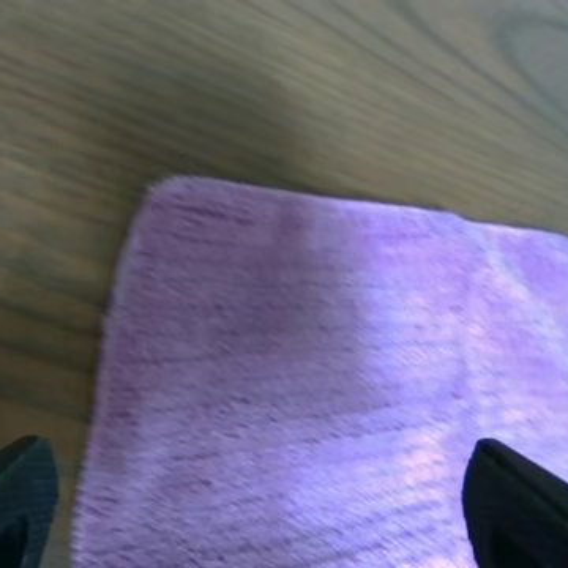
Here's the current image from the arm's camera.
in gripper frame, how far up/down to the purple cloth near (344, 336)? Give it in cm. It's 2.9 cm down in the gripper's frame.
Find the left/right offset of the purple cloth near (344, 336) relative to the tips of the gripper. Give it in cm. It comes to 3.3 cm to the right.
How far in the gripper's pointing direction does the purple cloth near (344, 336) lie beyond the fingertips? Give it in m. That'd be 0.092 m.
